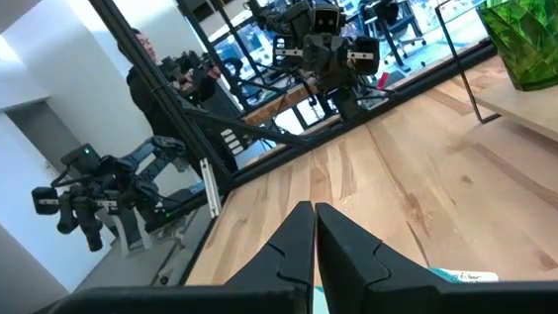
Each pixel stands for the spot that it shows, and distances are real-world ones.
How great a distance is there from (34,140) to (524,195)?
4.80 meters

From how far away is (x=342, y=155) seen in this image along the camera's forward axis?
65.6 centimetres

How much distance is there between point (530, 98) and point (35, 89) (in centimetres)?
498.6

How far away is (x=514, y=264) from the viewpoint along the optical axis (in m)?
0.27

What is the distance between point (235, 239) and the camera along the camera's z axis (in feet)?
1.94

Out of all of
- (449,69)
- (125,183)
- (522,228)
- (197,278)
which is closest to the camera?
(522,228)

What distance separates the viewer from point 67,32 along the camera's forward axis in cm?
371.5

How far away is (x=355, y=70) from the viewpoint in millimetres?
617

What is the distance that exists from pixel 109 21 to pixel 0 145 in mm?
3878

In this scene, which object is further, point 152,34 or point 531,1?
point 152,34

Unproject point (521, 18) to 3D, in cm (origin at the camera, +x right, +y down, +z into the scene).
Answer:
(27.1, -15.5, 34.8)

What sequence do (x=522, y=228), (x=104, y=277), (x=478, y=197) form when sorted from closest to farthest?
(x=522, y=228) → (x=478, y=197) → (x=104, y=277)

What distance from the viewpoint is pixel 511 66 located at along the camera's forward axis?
388 millimetres

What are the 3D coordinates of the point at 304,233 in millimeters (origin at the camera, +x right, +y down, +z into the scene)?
(6, 19, 80)

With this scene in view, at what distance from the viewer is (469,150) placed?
0.43 m

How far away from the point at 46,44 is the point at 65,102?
675 millimetres

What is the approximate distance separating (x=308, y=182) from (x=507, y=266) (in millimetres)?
391

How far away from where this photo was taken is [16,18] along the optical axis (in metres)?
3.71

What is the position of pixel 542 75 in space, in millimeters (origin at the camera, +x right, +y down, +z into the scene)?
(312, -96, 367)

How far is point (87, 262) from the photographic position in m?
3.79

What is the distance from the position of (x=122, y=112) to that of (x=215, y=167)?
3.65m

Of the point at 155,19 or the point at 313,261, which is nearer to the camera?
the point at 313,261

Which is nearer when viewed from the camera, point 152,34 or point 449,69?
point 449,69
